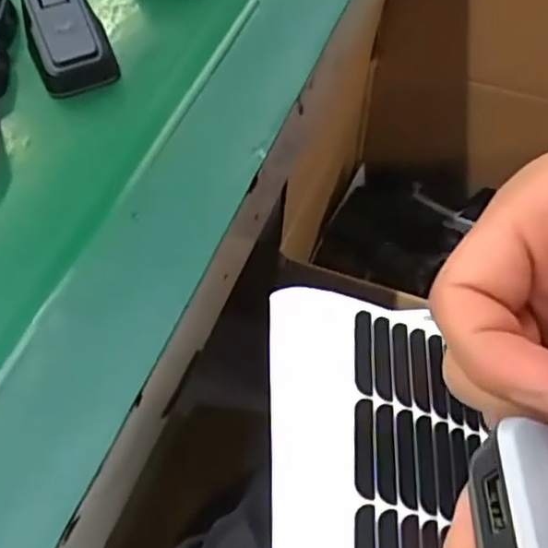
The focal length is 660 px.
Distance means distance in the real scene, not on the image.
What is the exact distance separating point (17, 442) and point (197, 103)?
19.3 centimetres

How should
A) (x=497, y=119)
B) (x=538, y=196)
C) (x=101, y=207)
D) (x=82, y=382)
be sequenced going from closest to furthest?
(x=538, y=196) < (x=82, y=382) < (x=101, y=207) < (x=497, y=119)

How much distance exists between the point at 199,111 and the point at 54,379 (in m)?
0.16

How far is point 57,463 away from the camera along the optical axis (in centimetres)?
24.8

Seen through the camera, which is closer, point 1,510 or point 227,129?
point 1,510

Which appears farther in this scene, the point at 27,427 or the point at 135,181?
the point at 135,181

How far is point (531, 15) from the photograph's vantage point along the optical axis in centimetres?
69.4

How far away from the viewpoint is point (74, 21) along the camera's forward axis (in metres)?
0.36

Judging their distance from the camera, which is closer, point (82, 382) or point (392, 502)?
point (392, 502)

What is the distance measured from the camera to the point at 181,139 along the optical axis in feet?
1.10

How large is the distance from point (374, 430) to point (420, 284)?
0.69 metres

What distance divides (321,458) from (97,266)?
0.438ft

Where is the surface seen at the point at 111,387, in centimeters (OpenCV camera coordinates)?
(-6.6, 4.6, 26.4)

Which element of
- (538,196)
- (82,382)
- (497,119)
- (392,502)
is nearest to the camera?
(538,196)

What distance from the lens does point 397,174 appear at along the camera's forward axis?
1014 millimetres

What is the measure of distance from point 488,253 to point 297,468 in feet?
0.36

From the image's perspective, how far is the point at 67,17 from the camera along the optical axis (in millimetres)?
361

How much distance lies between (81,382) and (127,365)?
19 millimetres

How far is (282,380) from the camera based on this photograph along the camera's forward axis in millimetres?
253

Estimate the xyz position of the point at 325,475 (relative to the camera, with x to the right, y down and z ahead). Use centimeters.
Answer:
(1.8, 7.2, 23.4)

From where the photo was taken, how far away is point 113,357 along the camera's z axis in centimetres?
27.1

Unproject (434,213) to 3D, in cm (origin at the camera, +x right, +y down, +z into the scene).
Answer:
(23.2, -8.8, 95.4)

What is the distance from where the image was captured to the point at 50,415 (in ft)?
0.85
